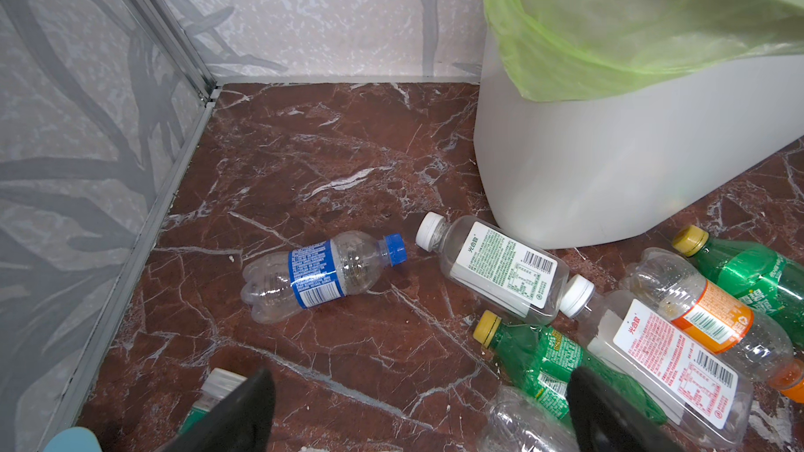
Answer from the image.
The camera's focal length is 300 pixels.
1. Sweeping your gaze from the left side of the picture, which of the green-labelled bottle near 772,283 or the blue-labelled bottle near 295,280 would you notice later?
the green-labelled bottle
2. Which vertical line of a 3x3 composition grid lies closer to the green-labelled bottle near 772,283: left or right?
right
